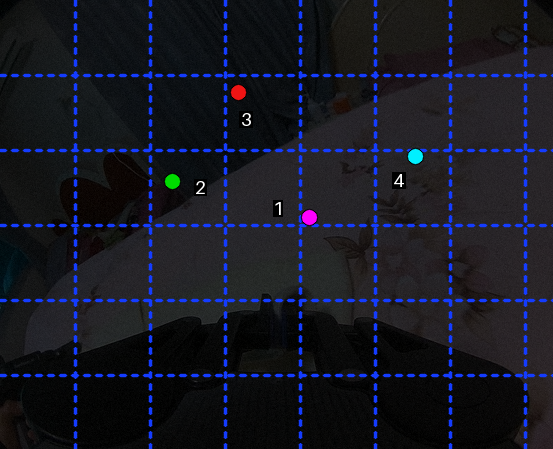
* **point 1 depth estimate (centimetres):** 27.0
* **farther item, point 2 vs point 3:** point 2
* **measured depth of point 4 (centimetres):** 24.3
